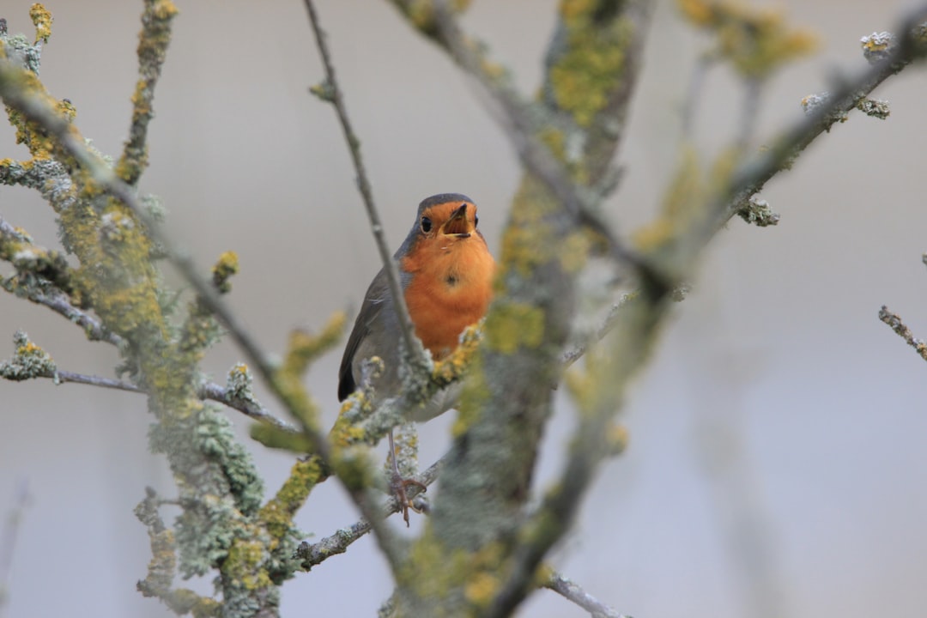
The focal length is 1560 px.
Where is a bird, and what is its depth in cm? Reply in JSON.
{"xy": [430, 301], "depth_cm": 63.0}
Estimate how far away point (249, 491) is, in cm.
38.6
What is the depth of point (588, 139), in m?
0.326
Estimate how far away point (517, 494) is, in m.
0.327
